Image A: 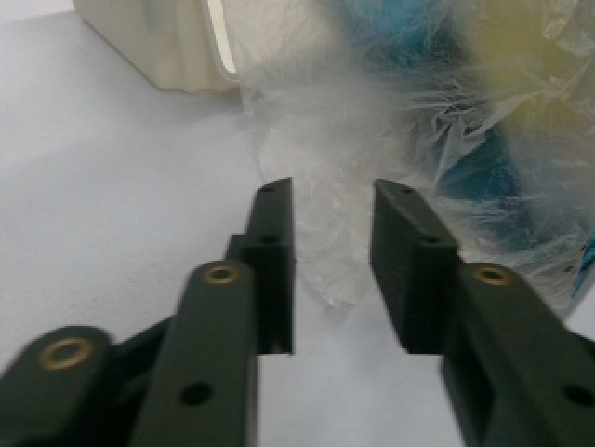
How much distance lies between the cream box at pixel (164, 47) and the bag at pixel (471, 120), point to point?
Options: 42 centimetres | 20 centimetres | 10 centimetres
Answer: 20 centimetres
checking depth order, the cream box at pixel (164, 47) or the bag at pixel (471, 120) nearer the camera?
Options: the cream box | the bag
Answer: the bag
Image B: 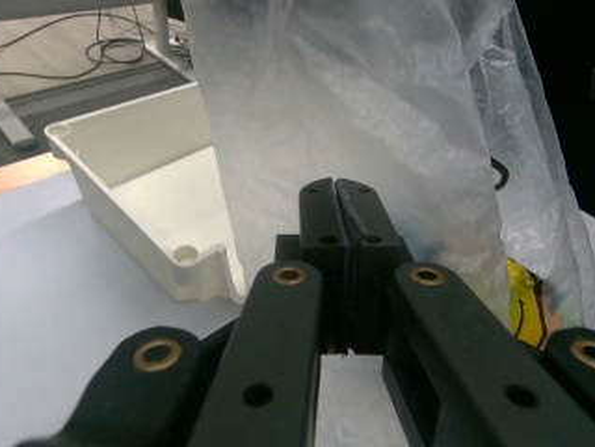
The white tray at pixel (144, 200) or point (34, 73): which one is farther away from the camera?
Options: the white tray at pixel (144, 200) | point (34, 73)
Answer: point (34, 73)
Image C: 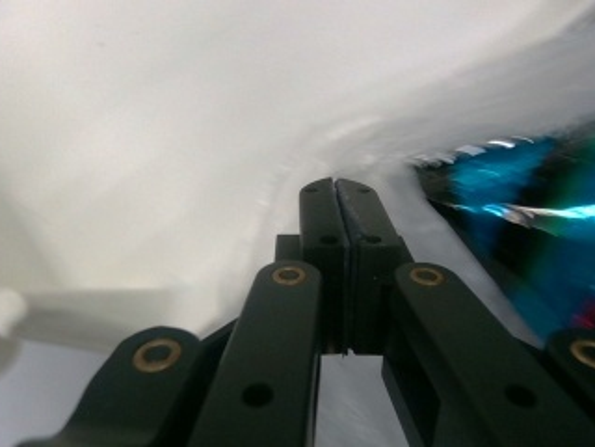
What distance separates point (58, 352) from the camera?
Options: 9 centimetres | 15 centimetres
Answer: 15 centimetres
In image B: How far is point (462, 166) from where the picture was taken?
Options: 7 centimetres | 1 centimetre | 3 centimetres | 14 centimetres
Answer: 14 centimetres
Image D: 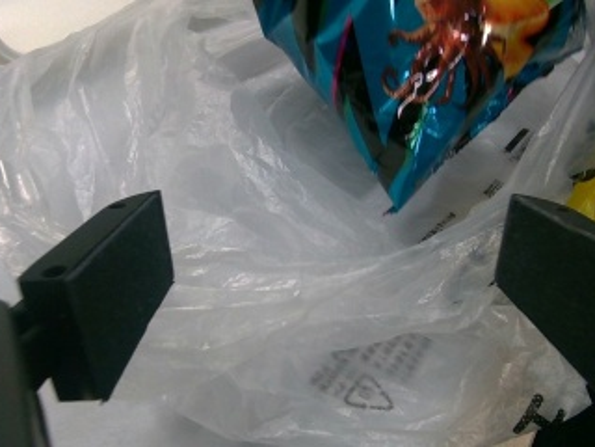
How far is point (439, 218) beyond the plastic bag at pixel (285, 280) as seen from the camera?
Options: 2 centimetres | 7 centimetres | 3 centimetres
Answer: 3 centimetres
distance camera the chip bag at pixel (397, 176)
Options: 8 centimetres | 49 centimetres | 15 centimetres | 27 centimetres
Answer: 15 centimetres
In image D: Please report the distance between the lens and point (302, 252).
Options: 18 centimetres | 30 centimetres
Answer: 18 centimetres
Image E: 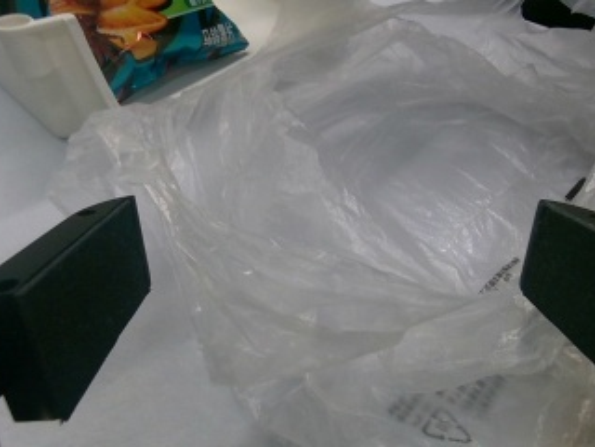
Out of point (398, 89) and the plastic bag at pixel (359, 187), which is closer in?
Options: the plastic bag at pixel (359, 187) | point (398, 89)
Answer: the plastic bag at pixel (359, 187)
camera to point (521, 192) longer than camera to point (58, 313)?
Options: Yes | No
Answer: Yes
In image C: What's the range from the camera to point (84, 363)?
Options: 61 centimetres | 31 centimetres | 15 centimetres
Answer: 15 centimetres
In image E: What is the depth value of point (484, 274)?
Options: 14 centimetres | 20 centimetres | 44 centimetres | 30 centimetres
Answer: 20 centimetres
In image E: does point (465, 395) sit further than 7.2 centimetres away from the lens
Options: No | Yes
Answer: Yes
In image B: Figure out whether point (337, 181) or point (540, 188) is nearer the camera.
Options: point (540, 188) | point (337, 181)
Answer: point (337, 181)
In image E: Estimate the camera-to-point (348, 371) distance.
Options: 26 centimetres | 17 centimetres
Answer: 17 centimetres
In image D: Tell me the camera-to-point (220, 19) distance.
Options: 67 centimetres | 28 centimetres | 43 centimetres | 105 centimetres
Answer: 28 centimetres
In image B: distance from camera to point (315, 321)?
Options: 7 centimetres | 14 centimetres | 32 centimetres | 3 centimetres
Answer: 7 centimetres
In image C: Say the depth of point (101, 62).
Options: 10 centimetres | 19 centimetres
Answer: 19 centimetres
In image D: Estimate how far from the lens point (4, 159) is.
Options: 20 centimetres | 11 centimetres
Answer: 20 centimetres
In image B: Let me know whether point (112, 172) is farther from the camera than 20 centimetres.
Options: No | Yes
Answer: Yes
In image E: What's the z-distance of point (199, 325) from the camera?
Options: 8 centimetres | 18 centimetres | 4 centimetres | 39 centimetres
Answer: 18 centimetres
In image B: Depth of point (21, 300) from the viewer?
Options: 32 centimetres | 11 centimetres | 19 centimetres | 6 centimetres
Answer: 32 centimetres
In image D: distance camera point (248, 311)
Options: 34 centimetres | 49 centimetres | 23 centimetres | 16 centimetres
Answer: 16 centimetres
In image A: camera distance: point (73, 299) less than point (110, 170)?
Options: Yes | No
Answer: Yes
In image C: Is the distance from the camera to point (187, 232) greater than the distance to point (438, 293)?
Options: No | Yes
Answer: Yes
